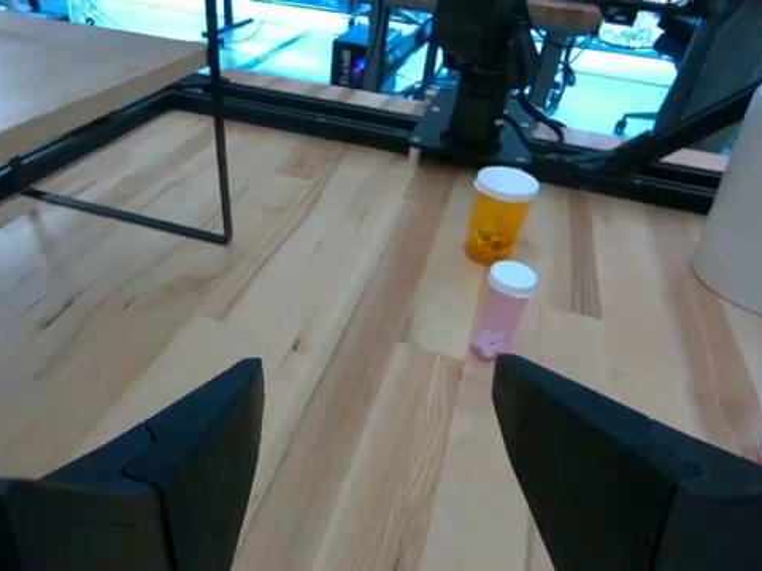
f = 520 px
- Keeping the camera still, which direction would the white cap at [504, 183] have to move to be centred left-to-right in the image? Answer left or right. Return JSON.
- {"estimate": "left"}
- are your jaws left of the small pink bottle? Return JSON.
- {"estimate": true}
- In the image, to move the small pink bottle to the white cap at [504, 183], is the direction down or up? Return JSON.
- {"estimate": "up"}
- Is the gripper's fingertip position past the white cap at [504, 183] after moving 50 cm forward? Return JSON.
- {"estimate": true}
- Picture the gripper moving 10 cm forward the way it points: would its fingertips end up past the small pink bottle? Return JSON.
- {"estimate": false}
